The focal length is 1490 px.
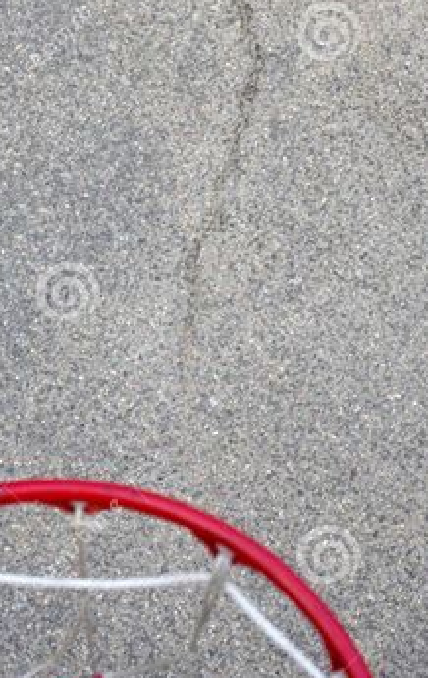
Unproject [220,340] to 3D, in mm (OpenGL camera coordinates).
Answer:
(20, -5, -4443)

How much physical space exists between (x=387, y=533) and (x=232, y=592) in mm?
1067

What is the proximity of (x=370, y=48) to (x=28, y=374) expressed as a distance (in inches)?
61.8

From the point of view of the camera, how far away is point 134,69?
4.82 m

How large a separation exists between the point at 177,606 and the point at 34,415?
2.25ft

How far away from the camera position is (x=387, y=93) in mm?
4793

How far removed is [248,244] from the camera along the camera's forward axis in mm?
4574

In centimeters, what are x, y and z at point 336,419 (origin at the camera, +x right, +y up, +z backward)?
(35, -23, -435)

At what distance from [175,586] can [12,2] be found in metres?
2.03

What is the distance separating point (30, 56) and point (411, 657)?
223cm

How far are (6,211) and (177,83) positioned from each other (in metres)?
0.70

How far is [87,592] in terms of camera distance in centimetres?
405

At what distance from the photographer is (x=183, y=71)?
481 cm

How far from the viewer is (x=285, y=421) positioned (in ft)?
14.2

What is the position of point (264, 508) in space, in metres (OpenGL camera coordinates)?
(0.14, -0.47, -4.23)

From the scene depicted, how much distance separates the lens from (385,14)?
4.90 meters

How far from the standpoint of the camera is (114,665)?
13.4ft

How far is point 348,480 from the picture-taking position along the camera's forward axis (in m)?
4.27
